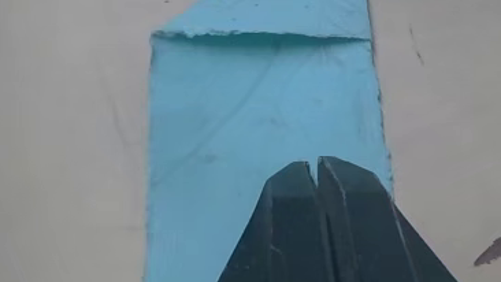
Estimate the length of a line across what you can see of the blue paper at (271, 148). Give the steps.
Actual span ≈ 5.0 cm
Edge pixels: (150, 143), (387, 154)
Span in pixels = sqrt((387 - 150)^2 + (154 - 143)^2) = 237 px
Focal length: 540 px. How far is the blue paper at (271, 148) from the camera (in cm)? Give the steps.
Distance from the camera = focal length * actual span / span in pixels = 540 * 5.0 / 237 = 11.4 cm
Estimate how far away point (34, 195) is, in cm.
11.3
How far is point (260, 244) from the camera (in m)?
0.071
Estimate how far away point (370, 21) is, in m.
0.131
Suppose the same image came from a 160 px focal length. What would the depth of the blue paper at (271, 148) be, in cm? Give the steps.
Distance from the camera = focal length * actual span / span in pixels = 160 * 5.0 / 237 = 3.4 cm
